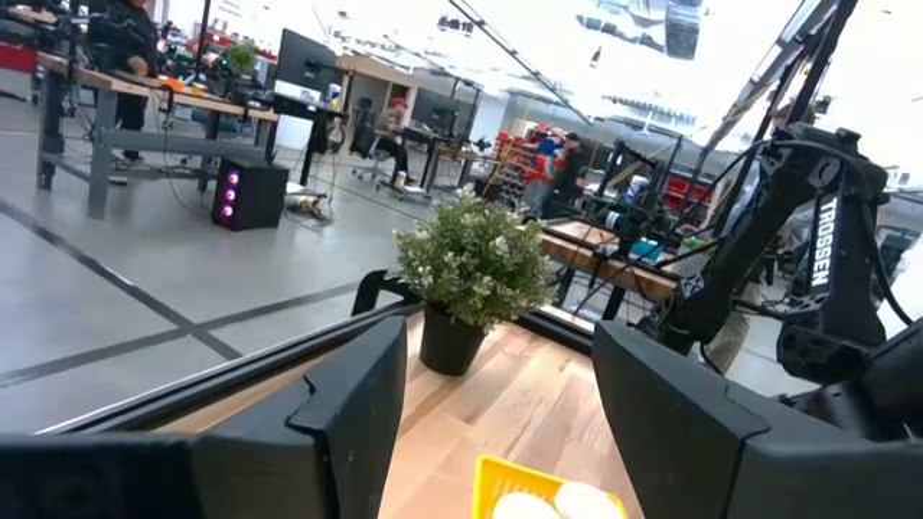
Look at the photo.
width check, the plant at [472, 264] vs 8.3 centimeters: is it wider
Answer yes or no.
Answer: Yes.
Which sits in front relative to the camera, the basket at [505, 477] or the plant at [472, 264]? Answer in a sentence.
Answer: The nearer one is the basket.
